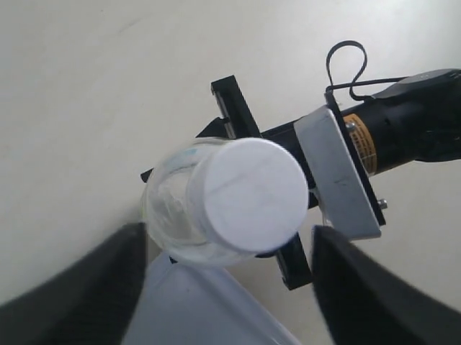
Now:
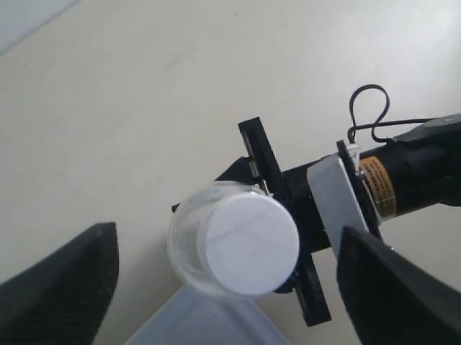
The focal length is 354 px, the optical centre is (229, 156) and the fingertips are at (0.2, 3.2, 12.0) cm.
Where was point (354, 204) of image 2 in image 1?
[347, 156]
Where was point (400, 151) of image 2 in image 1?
[380, 107]
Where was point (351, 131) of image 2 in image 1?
[330, 90]
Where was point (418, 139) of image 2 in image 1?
[396, 96]
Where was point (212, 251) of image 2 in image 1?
[212, 203]
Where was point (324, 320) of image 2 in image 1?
[306, 282]
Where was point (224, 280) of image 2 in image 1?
[228, 236]
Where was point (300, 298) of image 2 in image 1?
[280, 262]
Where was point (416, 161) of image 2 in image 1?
[396, 117]
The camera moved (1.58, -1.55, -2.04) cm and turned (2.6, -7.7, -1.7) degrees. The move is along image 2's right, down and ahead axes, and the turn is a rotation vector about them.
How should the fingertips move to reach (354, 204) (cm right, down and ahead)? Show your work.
Same point in image 1: (347, 156)
Lens distortion: small
Without the rotation = (347, 156) rotated by (-2.6, 7.7, 1.7) degrees = (403, 177)
Disparity in x = 403 - 354 = 49 px
Pixels from centre = 403 - 229 = 174 px
Depth = (focal length × move right - pixels from centre × move ahead) / disparity = (354 × 1.58 - 174 × (-2.04)) / 49 = (559.32 - (-354.96)) / 49 = 914.28 / 49 = 18.7 cm
Right of the camera = (x - centre x) × depth / focal length = (354 - 229) × 18.7 / 354 = 6.6 cm
Down from the camera = (y - centre y) × depth / focal length = (204 - 156) × 18.7 / 354 = 2.5 cm
From the fingertips = (right, down, depth) - fingertips = (6.6, 2.5, 18.7) - (0.2, 3.2, 12.0) = (6.4, -0.7, 6.7) cm
Between the fingers? no
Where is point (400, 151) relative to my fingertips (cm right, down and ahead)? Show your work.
Same point in image 1: (380, 107)
Lens distortion: small
Without the rotation = (380, 107) rotated by (-2.6, 7.7, 1.7) degrees = (440, 126)
Disparity in x = 440 - 400 = 40 px
Pixels from centre = 440 - 229 = 211 px
Depth = (focal length × move right - pixels from centre × move ahead) / disparity = (354 × 1.58 - 211 × (-2.04)) / 40 = (559.32 - (-430.44)) / 40 = 989.76 / 40 = 24.7 cm
Right of the camera = (x - centre x) × depth / focal length = (400 - 229) × 24.7 / 354 = 11.9 cm
Down from the camera = (y - centre y) × depth / focal length = (151 - 156) × 24.7 / 354 = -0.3 cm
From the fingertips = (right, down, depth) - fingertips = (11.9, -0.3, 24.7) - (0.2, 3.2, 12.0) = (11.7, -3.5, 12.7) cm
Between the fingers? no
